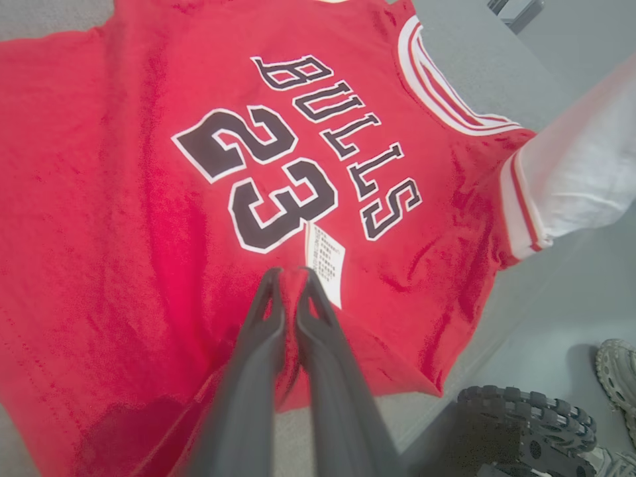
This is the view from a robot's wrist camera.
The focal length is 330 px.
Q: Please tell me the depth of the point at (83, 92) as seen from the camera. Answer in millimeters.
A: 173
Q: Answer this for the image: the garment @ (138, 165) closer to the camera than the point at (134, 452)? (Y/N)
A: N
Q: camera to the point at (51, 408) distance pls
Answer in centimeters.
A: 12.4
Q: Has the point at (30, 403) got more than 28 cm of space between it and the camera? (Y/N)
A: N
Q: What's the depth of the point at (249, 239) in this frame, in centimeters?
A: 17.6
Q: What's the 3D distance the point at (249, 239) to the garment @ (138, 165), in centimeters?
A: 7.1
